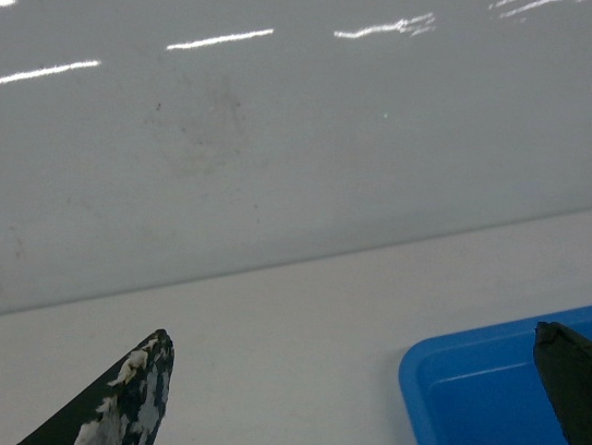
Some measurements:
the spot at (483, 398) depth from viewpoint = 32.5 centimetres
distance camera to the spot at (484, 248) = 45.8 centimetres
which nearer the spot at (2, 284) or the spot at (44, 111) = the spot at (44, 111)
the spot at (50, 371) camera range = 42.8 centimetres
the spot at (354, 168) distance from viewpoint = 47.5 centimetres
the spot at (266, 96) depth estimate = 44.5 centimetres
